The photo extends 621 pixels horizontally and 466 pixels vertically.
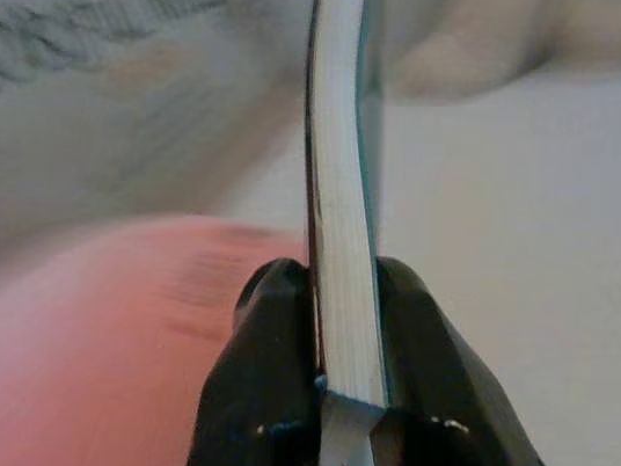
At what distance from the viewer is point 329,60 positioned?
0.087 metres

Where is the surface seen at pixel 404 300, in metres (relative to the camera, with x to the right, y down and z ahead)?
(0.014, 0.010, 0.070)

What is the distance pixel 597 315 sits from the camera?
0.398 m

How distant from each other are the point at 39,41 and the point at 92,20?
96 millimetres

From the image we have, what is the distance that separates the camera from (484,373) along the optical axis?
6.3 cm

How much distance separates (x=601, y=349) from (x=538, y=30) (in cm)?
74.9

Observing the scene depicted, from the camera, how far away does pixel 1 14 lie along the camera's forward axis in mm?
442

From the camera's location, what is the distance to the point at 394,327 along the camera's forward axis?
0.219 ft

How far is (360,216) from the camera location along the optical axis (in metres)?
0.076

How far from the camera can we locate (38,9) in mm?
484

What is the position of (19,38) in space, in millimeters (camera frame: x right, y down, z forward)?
(-290, -193, 456)

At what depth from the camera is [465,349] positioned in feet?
0.211

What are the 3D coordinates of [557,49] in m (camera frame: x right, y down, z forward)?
(0.467, -0.347, 0.898)

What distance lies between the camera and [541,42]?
0.910 meters
